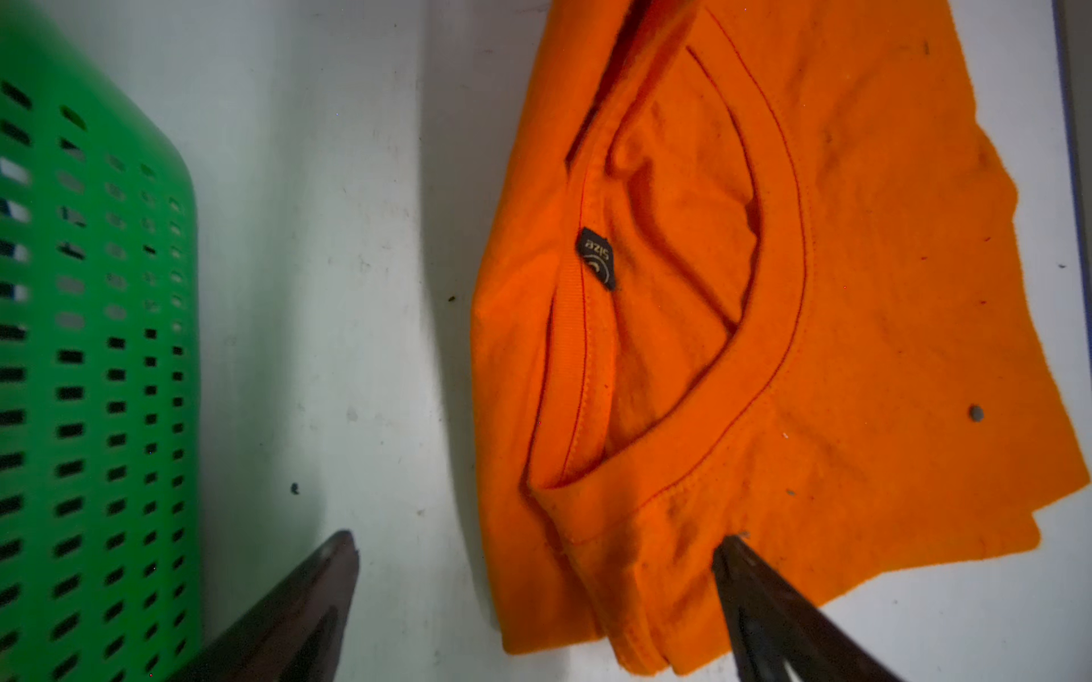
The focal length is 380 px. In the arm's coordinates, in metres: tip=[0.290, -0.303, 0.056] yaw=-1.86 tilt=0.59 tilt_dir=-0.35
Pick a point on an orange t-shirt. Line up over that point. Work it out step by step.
Orange t-shirt: pixel (748, 391)
Spot straight below the gripper: (538, 511)
Gap right in the image ≈ 0.074 m
Gap up in the image ≈ 0.036 m
Image right, in the arm's axes = (cos(yaw), sin(yaw)) = (cos(-1.86), sin(-1.86)) = (-0.285, -0.958)
Image up, in the arm's axes = (-sin(yaw), cos(yaw)) = (0.958, -0.285)
Move = gap right * image right + gap up * image up = 0.074 * (-0.285, -0.958) + 0.036 * (0.958, -0.285) = (0.013, -0.081) m
Goal = tip + move = (0.290, -0.303) + (0.013, -0.081) = (0.303, -0.384) m
Distance to move = sqrt(0.013^2 + (-0.081)^2) = 0.082 m
Lined up before the move (within 0.02 m)? 0.082 >= 0.02, so no
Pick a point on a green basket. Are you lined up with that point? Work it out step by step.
Green basket: pixel (100, 557)
Spot straight below the gripper: (538, 511)
Gap right in the image ≈ -0.107 m
Gap up in the image ≈ -0.001 m
Image right, in the arm's axes = (cos(yaw), sin(yaw)) = (cos(-1.86), sin(-1.86)) = (-0.285, -0.958)
Image up, in the arm's axes = (-sin(yaw), cos(yaw)) = (0.958, -0.285)
Move = gap right * image right + gap up * image up = -0.107 * (-0.285, -0.958) + (-0.001) * (0.958, -0.285) = (0.030, 0.103) m
Goal = tip + move = (0.290, -0.303) + (0.030, 0.103) = (0.320, -0.200) m
Distance to move = sqrt(0.030^2 + 0.103^2) = 0.107 m
Lined up (within 0.02 m)? 0.107 >= 0.02, so no
